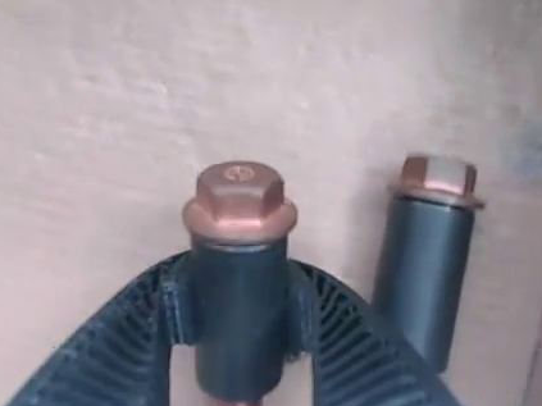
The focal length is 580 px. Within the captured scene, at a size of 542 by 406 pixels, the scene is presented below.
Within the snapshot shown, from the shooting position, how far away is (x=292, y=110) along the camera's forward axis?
0.548 feet

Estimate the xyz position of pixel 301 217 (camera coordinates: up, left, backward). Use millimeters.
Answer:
(-4, -9, -168)

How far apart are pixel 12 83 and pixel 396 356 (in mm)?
143

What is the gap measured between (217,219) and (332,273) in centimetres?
6.6

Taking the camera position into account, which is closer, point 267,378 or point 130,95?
point 267,378

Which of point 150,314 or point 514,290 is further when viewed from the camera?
point 514,290

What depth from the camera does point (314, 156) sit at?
16.7cm

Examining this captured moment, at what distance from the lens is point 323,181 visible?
167mm

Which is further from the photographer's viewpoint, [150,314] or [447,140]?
[447,140]

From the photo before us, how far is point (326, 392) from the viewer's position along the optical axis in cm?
9.1

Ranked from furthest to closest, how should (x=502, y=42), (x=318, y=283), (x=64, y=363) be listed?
(x=502, y=42)
(x=318, y=283)
(x=64, y=363)

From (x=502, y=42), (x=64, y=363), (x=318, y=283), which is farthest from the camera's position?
(x=502, y=42)

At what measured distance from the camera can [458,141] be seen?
162 millimetres

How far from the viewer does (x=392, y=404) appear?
88 millimetres

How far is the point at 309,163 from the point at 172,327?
0.231 ft

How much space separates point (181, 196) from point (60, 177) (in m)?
0.037

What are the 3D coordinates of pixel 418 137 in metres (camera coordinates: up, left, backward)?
(0.018, -0.042, -0.163)

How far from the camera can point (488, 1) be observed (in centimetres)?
16.0

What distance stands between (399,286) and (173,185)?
0.238 ft

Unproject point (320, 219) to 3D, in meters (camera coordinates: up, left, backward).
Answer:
(-0.005, -0.014, -0.167)

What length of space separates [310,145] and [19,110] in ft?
0.292

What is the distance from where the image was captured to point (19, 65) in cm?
17.9

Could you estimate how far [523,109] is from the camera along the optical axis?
0.524ft
